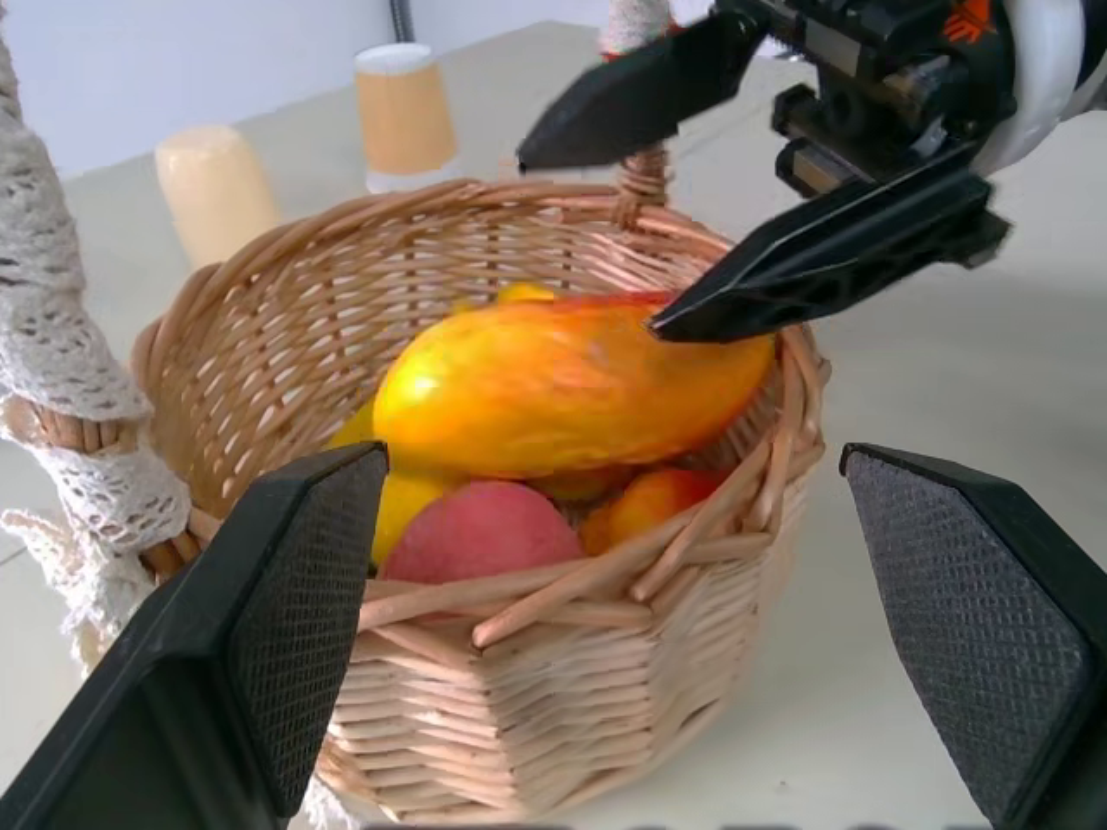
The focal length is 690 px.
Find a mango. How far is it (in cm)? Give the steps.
Position in the image: (571, 379)
Opposite edges: (375, 406), (769, 366)
Size in pixels = √((769 − 375)² + (406 − 366)²) = 396 px
Physical size ≈ 11.3 cm
Depth = focal length × physical size / size in pixels = 690 × 11.3 / 396 = 19.7 cm
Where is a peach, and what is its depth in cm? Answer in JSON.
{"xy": [479, 529], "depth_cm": 18.2}
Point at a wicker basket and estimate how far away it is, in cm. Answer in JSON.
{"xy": [571, 692], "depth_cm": 14.6}
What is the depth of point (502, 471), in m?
0.199
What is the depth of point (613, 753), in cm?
17.1
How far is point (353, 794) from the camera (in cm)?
17.9
